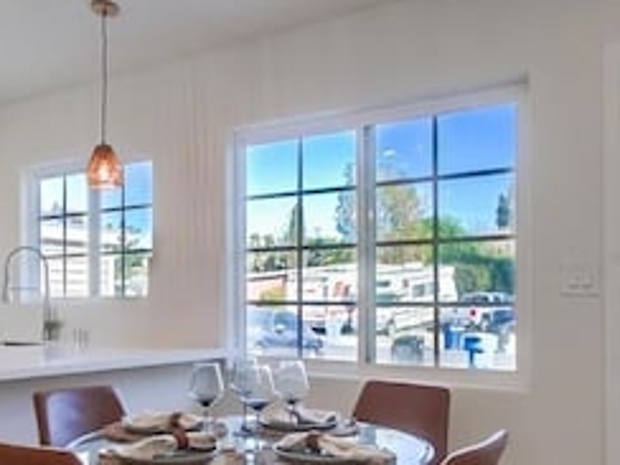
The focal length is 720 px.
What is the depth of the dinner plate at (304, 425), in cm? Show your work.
Opposite edges: (258, 426), (338, 426)
Actual size ≈ 25.2 cm
Apparent size = 338 - 258 = 80 px
Distance from the camera = focal length * actual size / apparent size = 720 * 25.2 / 80 = 226.8 cm
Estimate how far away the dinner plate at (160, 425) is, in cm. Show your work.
Opposite edges: (121, 427), (207, 421)
Actual size ≈ 25.9 cm
Apparent size = sqrt((207 - 121)^2 + (427 - 421)^2) = 86 px
Distance from the camera = focal length * actual size / apparent size = 720 * 25.9 / 86 = 216.8 cm
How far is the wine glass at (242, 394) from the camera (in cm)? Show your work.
Opposite edges: (246, 357), (244, 426)
Actual size ≈ 21.7 cm
Apparent size = sqrt((246 - 244)^2 + (426 - 357)^2) = 69 px
Distance from the camera = focal length * actual size / apparent size = 720 * 21.7 / 69 = 226.4 cm
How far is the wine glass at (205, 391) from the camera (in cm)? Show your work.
Opposite edges: (207, 361), (207, 428)
Actual size ≈ 20.8 cm
Apparent size = 428 - 361 = 67 px
Distance from the camera = focal length * actual size / apparent size = 720 * 20.8 / 67 = 223.5 cm
